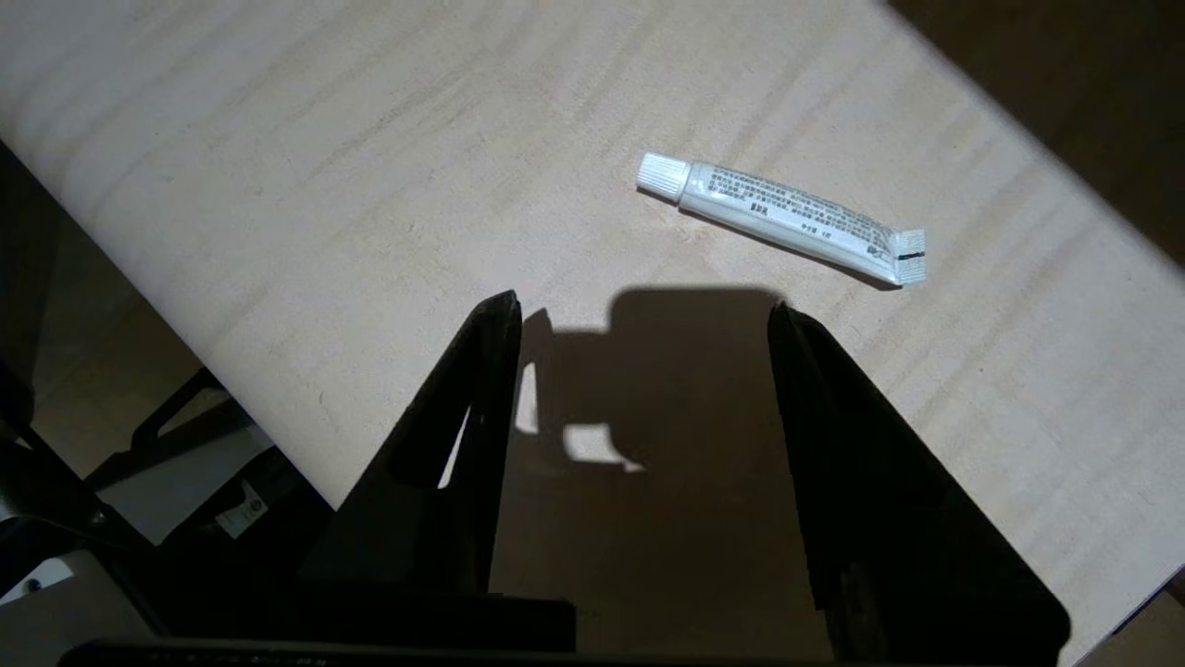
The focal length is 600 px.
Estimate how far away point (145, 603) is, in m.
0.383
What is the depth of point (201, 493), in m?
0.697
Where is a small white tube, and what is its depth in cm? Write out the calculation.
Pixel: (767, 209)
Edges: (638, 170), (925, 262)
Apparent size = sqrt((925 - 638)**2 + (262 - 170)**2) = 301 px
Physical size ~ 7.6 cm
Distance from the camera = focal length * physical size / apparent size = 600 * 7.6 / 301 = 15.1 cm
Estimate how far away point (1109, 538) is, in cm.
14.6
